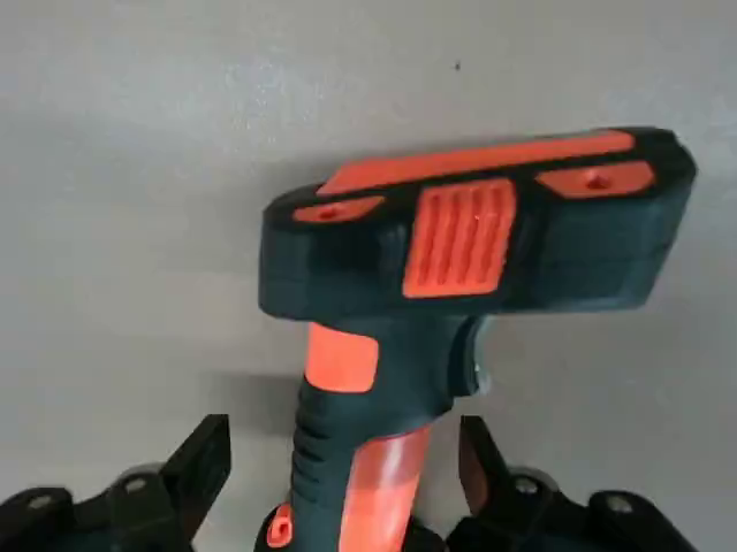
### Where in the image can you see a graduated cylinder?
Not in view.

### Please tell me the depth of the scanner at [461, 237] as seen from the camera. Report lengths in centimetres. Leave out the unit.
9.6

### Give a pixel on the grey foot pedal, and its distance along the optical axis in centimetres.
No grey foot pedal in view.

